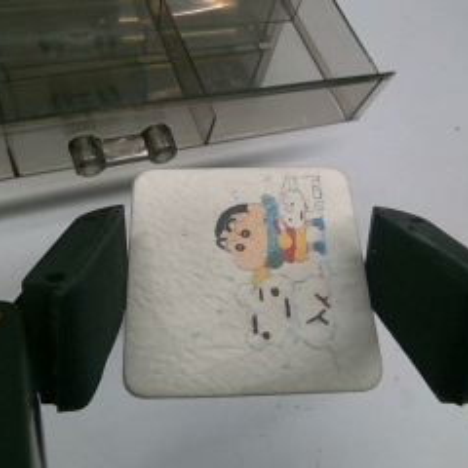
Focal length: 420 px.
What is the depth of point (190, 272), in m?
0.097
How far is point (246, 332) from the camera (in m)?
0.093
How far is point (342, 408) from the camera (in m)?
0.197
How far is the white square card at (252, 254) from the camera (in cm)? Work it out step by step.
True span: about 5.6 cm
Edges: (252, 168), (252, 394)
Apparent span = 394 - 168 = 226 px
Distance = focal length * true span / apparent span = 420 * 5.6 / 226 = 10.4 cm
